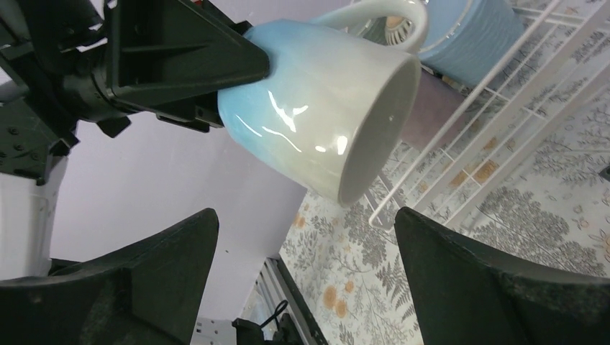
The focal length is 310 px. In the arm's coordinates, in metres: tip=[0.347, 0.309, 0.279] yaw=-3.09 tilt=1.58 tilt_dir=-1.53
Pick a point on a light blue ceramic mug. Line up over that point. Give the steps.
Light blue ceramic mug: at (316, 118)
Where the gripper would land: (580, 310)
Gap right in the picture: about 0.032 m (as if seen from straight overhead; perspective puts the point's pixel left of the landing spot)
Gap up in the picture: about 0.027 m
Picture right, in the arm's axes = (cos(yaw), sin(yaw)) = (cos(-3.09), sin(-3.09)) = (-0.999, -0.052)
Picture up, in the arm's axes = (-sin(yaw), cos(yaw)) = (0.052, -0.999)
Move = gap right * picture right + gap up * picture up = 0.032 * (-0.999, -0.052) + 0.027 * (0.052, -0.999) = (-0.031, -0.029) m
Goal = tip + move = (0.347, 0.309) + (-0.031, -0.029) = (0.316, 0.280) m
Length of the move = sqrt((-0.031)^2 + (-0.029)^2) = 0.042 m
Lined up before the move (within 0.02 m)? 0.042 >= 0.02, so no
